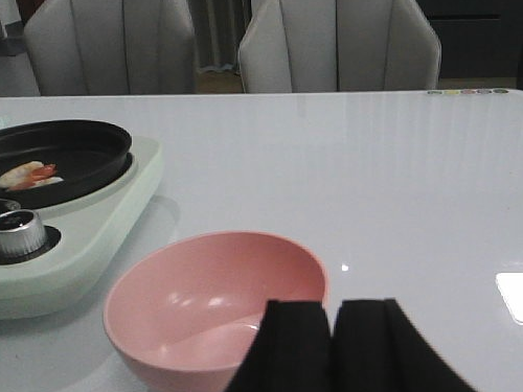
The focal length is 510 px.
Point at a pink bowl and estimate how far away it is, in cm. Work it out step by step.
Pixel: (184, 310)
Endpoints: (133, 372), (278, 236)
Size in the image = √((278 − 133)² + (372 − 236)²) = 199 px
True size ≈ 13.2 cm
Distance from the camera = focal length × true size / size in the image = 510 × 13.2 / 199 = 33.8 cm
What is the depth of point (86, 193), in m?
0.428
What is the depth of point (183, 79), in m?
1.486
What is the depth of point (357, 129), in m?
0.740
